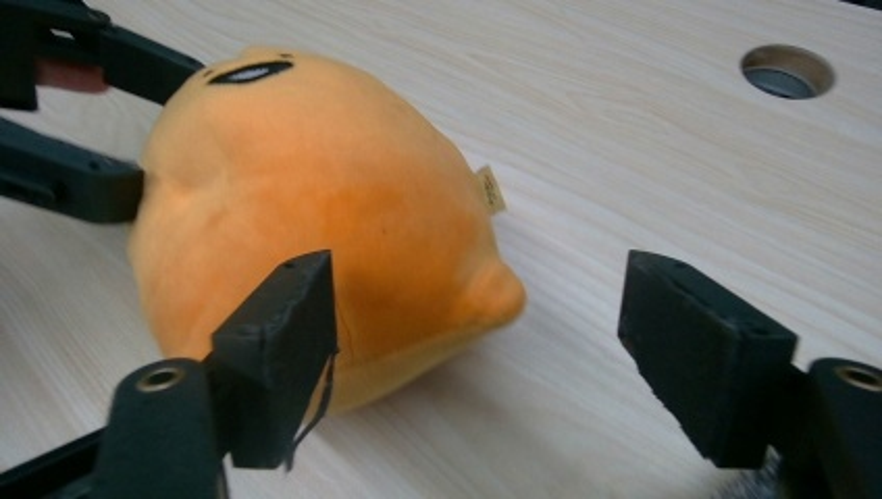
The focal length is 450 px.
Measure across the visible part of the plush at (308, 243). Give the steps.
True size: about 11.8 cm
Endpoints: (219, 65), (383, 393)
Apparent size = sqrt((383 - 219)^2 + (393 - 65)^2) = 367 px
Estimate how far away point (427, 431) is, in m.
0.182
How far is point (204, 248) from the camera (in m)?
0.114
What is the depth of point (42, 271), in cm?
24.3
